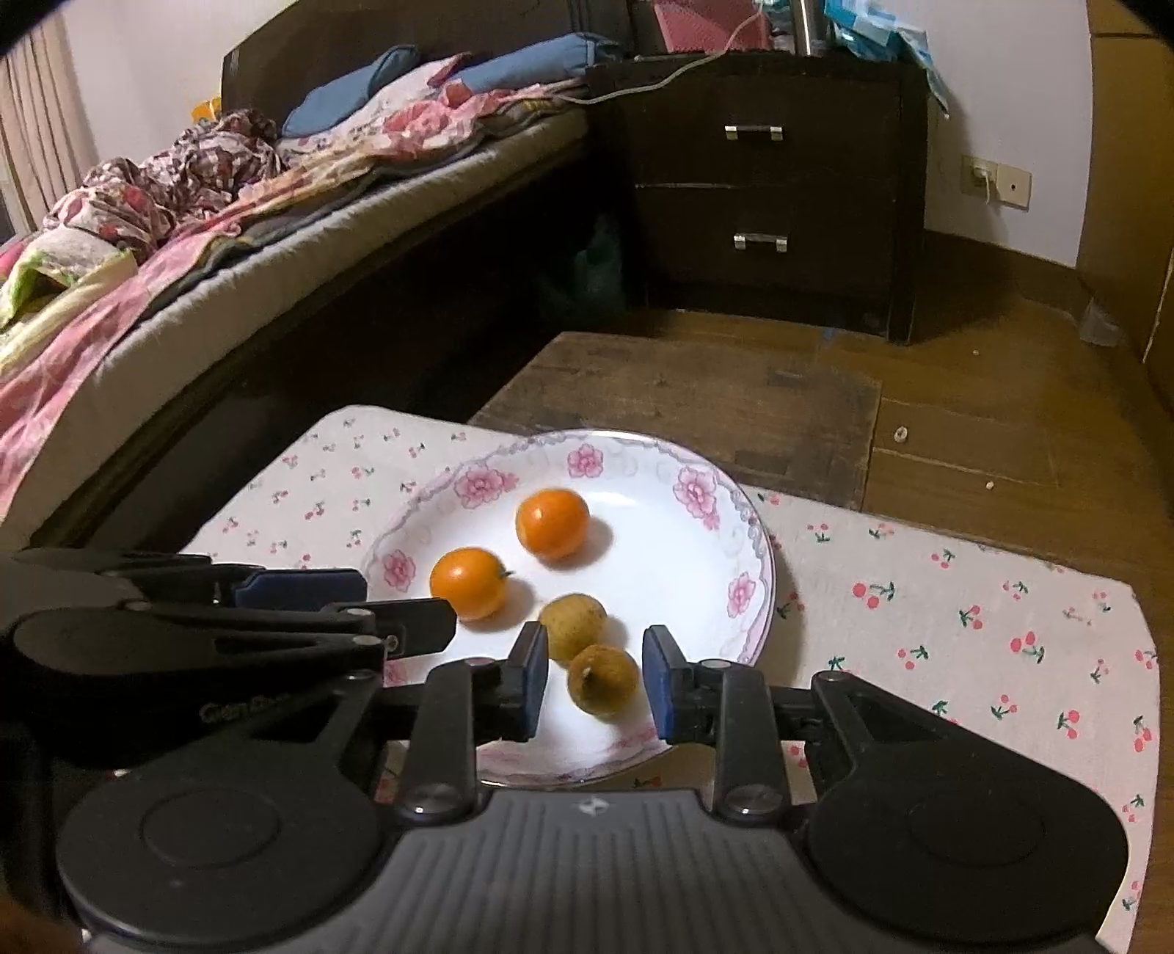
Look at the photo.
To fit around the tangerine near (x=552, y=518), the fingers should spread 3.4 centimeters.
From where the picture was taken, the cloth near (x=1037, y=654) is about 17.4 centimeters away.
